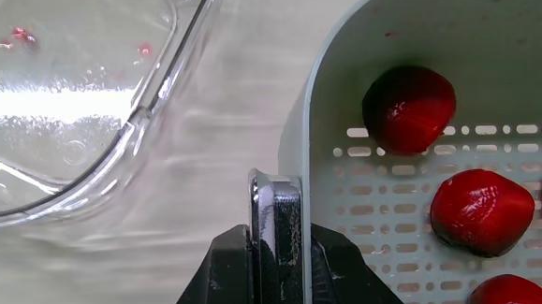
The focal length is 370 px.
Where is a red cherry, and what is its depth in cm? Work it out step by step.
Location: (409, 104)
Endpoints: (378, 77), (438, 137)
Apparent size = √((438 - 378)² + (137 - 77)²) = 85 px
Actual size ≈ 2.8 cm
Depth = focal length × actual size / apparent size = 370 × 2.8 / 85 = 12.2 cm
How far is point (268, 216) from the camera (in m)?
0.075
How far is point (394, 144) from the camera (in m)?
0.124
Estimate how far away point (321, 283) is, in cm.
7.1
